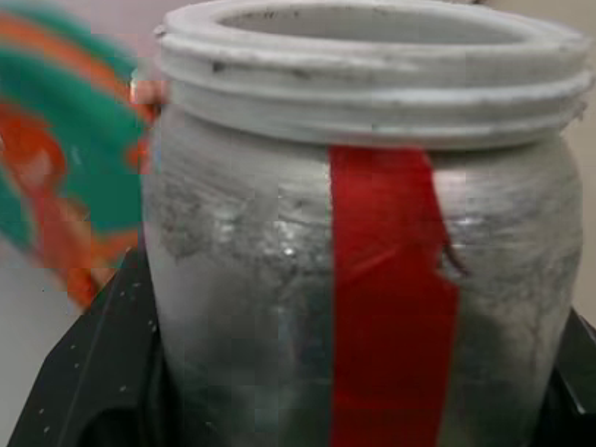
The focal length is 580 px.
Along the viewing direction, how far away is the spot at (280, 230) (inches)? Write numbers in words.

two inches

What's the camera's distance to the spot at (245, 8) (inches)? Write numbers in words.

three inches

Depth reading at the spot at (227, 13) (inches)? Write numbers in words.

three inches

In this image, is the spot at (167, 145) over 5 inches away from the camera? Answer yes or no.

no

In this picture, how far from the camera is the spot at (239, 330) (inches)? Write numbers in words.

two inches

